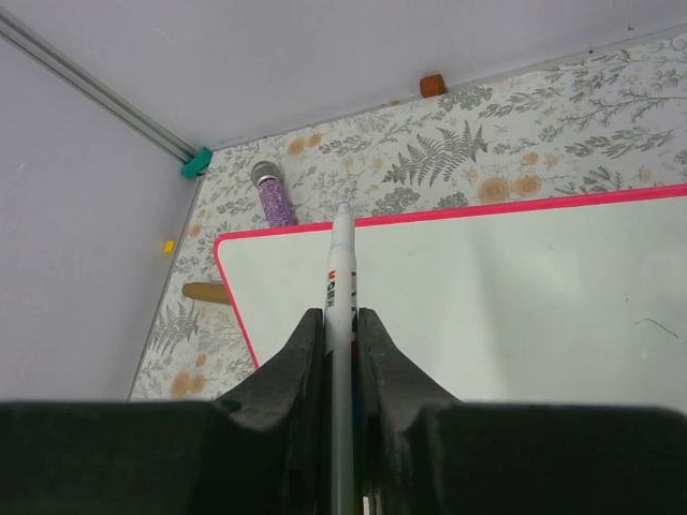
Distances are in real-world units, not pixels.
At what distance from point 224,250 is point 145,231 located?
1.844 ft

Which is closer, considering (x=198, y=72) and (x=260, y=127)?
(x=198, y=72)

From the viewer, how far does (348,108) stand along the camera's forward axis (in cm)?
80.1

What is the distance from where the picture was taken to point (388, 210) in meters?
0.662

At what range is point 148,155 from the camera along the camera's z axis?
3.123ft

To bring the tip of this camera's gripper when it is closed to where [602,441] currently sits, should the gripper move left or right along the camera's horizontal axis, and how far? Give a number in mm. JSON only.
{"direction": "right", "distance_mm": 17}

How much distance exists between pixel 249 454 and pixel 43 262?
2.933 feet

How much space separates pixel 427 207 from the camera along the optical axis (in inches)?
24.68

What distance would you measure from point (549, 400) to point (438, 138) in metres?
0.428

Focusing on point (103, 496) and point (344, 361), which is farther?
point (344, 361)

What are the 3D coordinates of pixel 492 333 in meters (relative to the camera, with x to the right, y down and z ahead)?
(0.108, 0.055, 0.338)

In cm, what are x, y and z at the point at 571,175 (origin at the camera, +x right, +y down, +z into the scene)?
(26.4, -9.5, 53.6)

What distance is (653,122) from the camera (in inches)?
20.08

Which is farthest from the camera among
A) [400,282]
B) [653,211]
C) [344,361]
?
[400,282]

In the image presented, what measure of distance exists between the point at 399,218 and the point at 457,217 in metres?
0.045

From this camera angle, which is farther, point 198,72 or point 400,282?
point 198,72

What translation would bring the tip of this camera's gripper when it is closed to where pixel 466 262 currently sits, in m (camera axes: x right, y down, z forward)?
(0.087, -0.017, 0.176)

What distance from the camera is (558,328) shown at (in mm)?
310

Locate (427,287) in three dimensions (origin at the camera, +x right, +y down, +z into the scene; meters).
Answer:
(0.064, 0.022, 0.351)

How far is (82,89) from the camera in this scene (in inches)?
32.82

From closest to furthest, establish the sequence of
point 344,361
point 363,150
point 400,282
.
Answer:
point 344,361
point 400,282
point 363,150

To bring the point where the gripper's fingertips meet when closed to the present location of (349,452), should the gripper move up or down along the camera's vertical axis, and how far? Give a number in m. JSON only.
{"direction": "down", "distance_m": 0.024}

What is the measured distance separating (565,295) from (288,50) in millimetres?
571

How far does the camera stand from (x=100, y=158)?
867 millimetres

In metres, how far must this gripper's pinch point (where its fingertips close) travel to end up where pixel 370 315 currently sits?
0.023

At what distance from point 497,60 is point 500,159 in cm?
16.2

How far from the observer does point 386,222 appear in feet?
1.139
